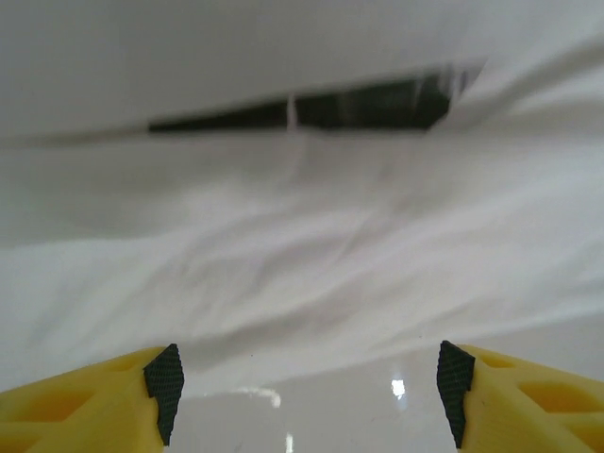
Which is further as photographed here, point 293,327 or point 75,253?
point 293,327

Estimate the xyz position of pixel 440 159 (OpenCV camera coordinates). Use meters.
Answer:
(0.049, -0.024, 0.132)

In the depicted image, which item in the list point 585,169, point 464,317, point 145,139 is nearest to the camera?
point 145,139

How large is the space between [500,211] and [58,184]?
15.9 centimetres

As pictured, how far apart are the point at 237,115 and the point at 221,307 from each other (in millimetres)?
74

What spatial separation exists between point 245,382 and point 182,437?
0.045 m

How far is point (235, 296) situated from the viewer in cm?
14.5

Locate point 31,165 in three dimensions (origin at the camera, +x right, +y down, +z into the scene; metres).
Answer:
(-0.085, -0.019, 0.115)

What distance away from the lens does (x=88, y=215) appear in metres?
0.124

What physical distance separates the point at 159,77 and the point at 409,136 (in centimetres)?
8.2

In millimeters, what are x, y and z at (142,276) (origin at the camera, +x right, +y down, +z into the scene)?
(-59, 19, 136)

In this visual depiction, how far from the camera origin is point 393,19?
4.38 inches

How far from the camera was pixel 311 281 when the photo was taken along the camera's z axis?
14.7 cm

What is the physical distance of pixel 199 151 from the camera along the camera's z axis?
12.0cm

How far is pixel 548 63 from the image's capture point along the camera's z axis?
123 mm

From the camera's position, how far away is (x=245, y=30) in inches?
4.23

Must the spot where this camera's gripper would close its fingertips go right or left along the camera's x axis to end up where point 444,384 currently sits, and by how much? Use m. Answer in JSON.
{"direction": "right", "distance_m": 0.033}

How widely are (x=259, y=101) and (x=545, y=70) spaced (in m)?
0.097

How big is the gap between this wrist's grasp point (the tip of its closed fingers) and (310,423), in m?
0.108

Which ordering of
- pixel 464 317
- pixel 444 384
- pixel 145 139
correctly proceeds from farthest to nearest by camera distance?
pixel 464 317 → pixel 145 139 → pixel 444 384

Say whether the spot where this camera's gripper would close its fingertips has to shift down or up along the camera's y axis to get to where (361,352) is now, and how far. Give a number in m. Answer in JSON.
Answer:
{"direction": "down", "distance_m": 0.022}

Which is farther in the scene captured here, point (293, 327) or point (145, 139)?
point (293, 327)

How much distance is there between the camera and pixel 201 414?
16.9 cm

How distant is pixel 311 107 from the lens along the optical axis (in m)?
0.119

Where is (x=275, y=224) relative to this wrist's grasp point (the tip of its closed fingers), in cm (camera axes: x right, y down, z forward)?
(-1.1, -3.6, 4.1)

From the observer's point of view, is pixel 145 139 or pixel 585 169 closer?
pixel 145 139

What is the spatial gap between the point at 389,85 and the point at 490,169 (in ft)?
0.168
